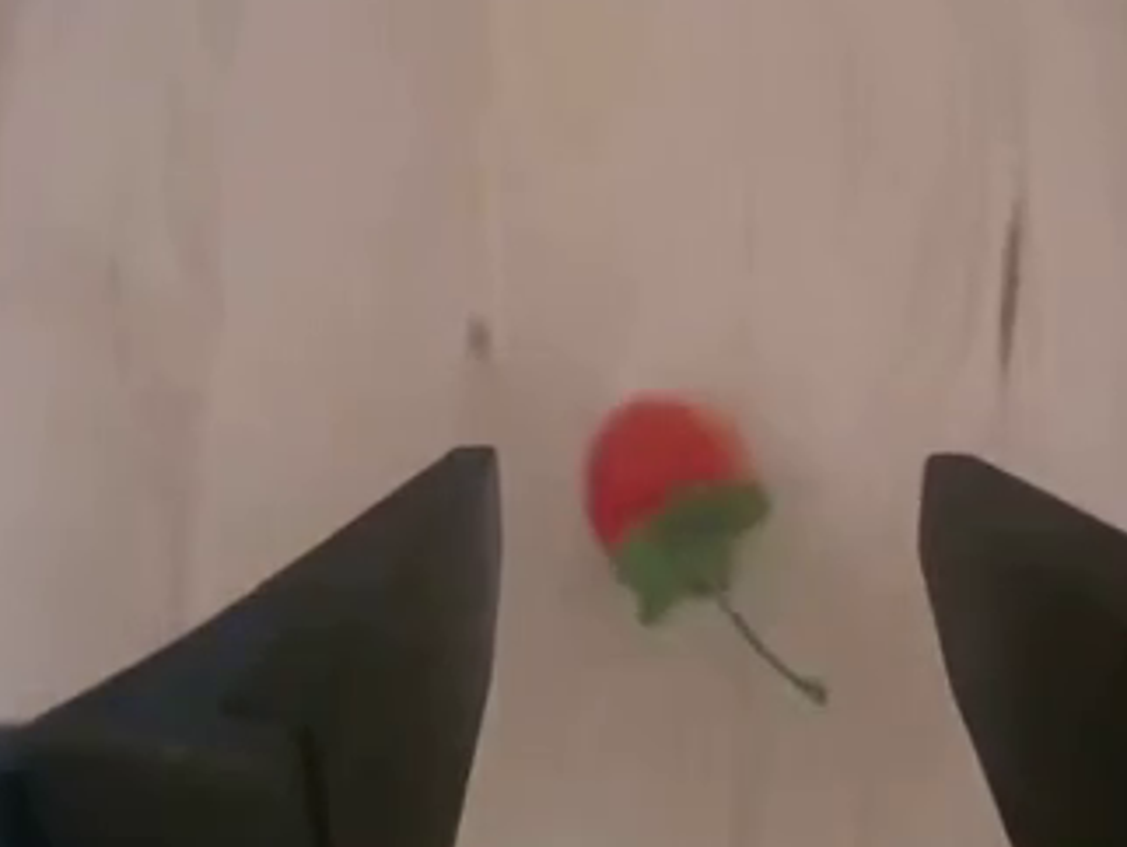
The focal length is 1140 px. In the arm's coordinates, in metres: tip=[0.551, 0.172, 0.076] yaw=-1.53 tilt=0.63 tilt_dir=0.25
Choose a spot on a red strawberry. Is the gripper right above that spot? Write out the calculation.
Red strawberry: pixel (666, 467)
Going straight down, the gripper lands at: (748, 585)
Gap right in the image ≈ -0.011 m
Gap up in the image ≈ 0.016 m
Image right, in the arm's axes = (cos(yaw), sin(yaw)) = (cos(-1.53), sin(-1.53)) = (0.041, -0.999)
Image up, in the arm's axes = (-sin(yaw), cos(yaw)) = (0.999, 0.041)
Move = gap right × image right + gap up × image up = -0.011 × (0.041, -0.999) + 0.016 × (0.999, 0.041) = (0.016, 0.012) m
Goal = tip + move = (0.551, 0.172) + (0.016, 0.012) = (0.567, 0.184) m
Distance to move = √(0.016² + 0.012²) = 0.02000 m
Lined up (within 0.02 m)? 0.02000 ≥ 0.02, so no
